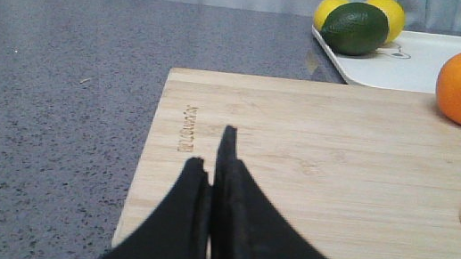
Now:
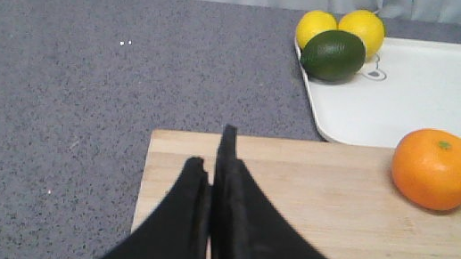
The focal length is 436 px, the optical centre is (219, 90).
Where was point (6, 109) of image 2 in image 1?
[13, 55]
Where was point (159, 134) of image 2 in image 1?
[177, 70]
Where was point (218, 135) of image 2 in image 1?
[241, 74]
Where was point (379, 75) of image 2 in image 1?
[403, 55]
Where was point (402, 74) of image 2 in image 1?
[427, 56]
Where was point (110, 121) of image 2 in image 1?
[123, 68]
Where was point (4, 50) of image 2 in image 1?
[14, 22]
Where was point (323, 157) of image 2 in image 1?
[357, 95]
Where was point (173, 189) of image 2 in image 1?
on the gripper
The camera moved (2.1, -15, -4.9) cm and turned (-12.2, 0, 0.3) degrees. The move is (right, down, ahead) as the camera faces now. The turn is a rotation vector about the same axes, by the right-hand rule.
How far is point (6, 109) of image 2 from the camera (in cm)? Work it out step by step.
In image 1: (13, 55)
Lens distortion: small
With the camera's turn undone = (13, 55) rotated by (12.2, 0, -0.3) degrees = (4, -40)
Shift in y = -40 − 109 = -149 px
Pixels from centre = -40 − 90 = -130 px
Depth = (focal length × move down − pixels from centre × move ahead) / shift = (436 × (-15) − (-130) × (-4.9)) / (-149) = (-6540 − 637) / (-149) = -7177 / (-149) = 48.2 cm
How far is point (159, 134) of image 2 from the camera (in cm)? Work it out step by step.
In image 1: (177, 70)
Lens distortion: small
With the camera's turn undone = (177, 70) rotated by (12.2, 0, -0.3) degrees = (175, -25)
Shift in y = -25 − 134 = -159 px
Pixels from centre = -25 − 90 = -115 px
Depth = (focal length × move down − pixels from centre × move ahead) / shift = (436 × (-15) − (-115) × (-4.9)) / (-159) = (-6540 − 563.5) / (-159) = -7103.5 / (-159) = 44.7 cm
